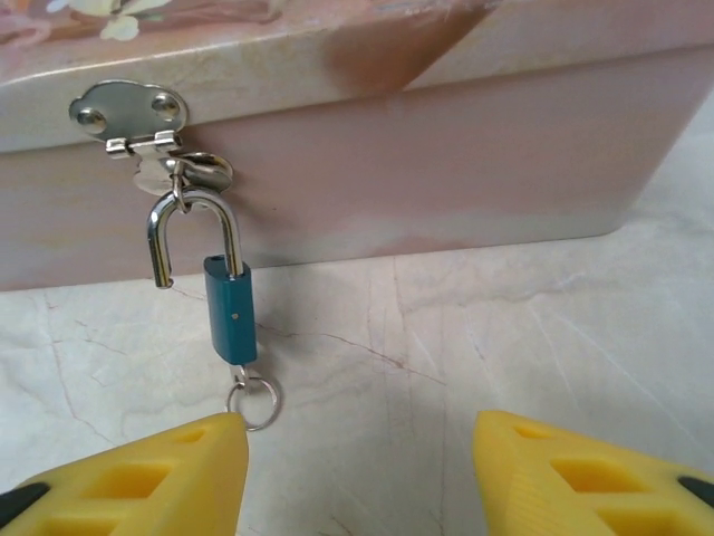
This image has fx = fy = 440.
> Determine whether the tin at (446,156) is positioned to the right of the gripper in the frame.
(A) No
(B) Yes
B
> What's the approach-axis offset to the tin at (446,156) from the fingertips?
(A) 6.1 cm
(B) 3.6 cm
B
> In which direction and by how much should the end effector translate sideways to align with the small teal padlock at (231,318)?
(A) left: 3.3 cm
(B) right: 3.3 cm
A
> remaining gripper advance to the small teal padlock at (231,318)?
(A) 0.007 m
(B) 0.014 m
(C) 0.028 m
C
